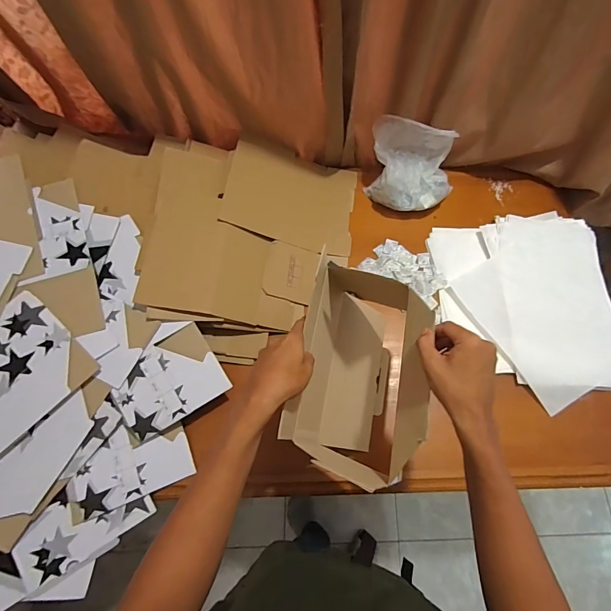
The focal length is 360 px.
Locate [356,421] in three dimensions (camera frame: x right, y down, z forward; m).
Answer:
(0.101, 0.219, 0.683)

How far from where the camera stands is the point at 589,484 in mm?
641

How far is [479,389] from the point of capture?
373mm

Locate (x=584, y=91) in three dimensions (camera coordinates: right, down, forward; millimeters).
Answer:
(582, -443, 697)

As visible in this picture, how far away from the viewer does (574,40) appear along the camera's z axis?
1.982 feet

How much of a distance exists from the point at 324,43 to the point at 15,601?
1075mm

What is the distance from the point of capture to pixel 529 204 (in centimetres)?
89.7

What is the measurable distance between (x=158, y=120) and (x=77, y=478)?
777mm

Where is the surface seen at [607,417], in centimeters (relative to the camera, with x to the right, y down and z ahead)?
(60.7, 22.5, 66.8)

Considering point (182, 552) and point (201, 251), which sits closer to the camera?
point (182, 552)

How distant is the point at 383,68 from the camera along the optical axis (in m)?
0.75

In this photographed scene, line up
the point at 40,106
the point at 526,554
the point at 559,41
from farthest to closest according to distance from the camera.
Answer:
the point at 40,106 > the point at 559,41 > the point at 526,554

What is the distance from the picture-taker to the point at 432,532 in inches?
49.72

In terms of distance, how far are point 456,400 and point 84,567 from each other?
2.304 feet

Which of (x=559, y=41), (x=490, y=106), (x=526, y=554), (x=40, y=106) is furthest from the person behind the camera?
(x=40, y=106)

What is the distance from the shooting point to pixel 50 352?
70.2cm

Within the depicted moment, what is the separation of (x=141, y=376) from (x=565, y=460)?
824 mm

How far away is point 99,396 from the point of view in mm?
698

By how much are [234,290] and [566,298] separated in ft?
2.41

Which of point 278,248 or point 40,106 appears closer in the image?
point 278,248

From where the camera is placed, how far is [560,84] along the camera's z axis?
68.3cm

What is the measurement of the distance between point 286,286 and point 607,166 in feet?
2.54

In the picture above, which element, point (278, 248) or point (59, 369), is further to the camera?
point (278, 248)
